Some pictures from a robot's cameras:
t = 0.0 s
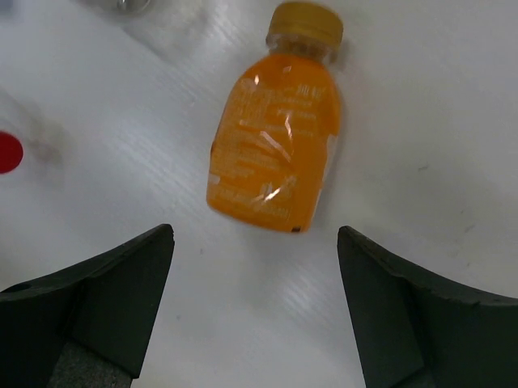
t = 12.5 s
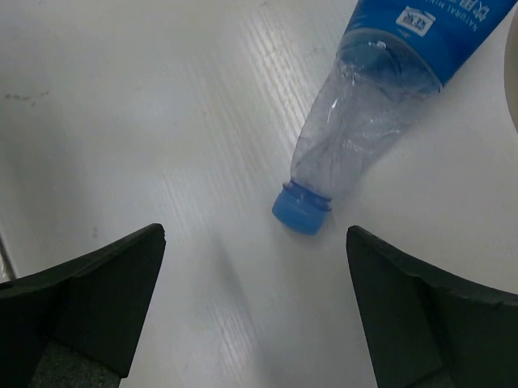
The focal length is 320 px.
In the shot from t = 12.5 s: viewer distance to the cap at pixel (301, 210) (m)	0.187
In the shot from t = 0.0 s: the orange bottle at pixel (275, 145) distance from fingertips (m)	0.043
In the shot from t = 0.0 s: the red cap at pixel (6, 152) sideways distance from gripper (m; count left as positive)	0.180
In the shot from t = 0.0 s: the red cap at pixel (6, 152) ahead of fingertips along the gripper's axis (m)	0.083
